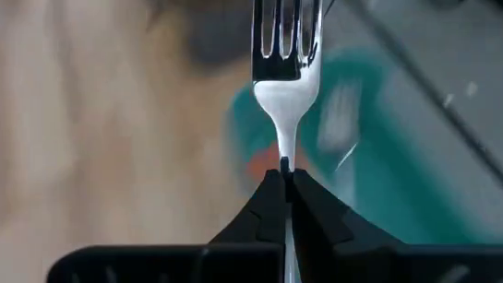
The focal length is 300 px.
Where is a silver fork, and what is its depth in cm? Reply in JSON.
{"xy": [285, 73], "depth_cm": 11.6}
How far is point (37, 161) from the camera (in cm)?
24.2
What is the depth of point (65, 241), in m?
0.219
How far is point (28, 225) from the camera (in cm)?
22.1
